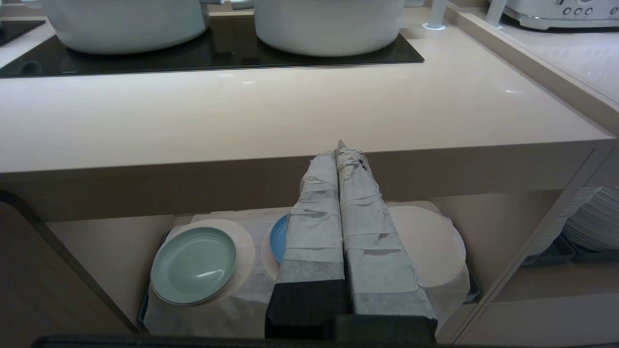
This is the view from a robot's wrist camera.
Operator: If the camera had to face away from the mint green plate at <194, 264>, which way would it rotate, right or left?
(A) right (B) left
Robot: (A) right
Operator: To centre the mint green plate at <194, 264> in the next shot, should the wrist yaw left or right?
(A) left (B) right
Robot: (A) left
